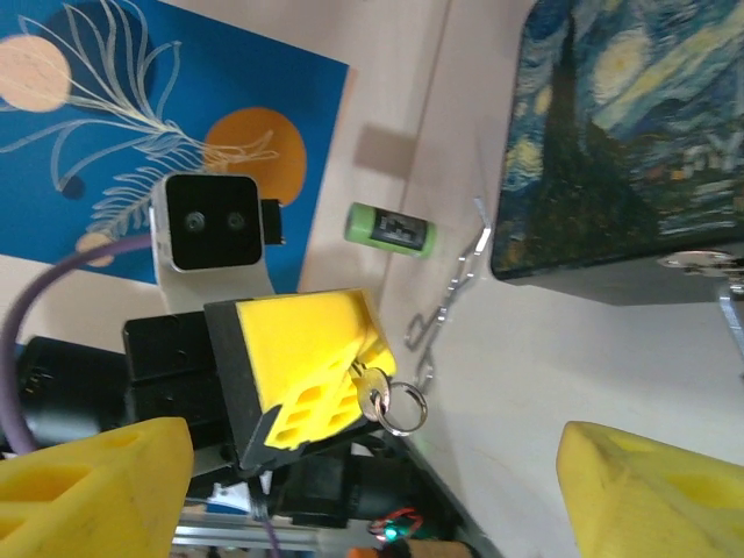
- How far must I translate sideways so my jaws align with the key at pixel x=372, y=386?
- left: 1 millimeter
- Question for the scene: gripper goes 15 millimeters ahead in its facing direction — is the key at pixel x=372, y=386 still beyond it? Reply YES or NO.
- YES
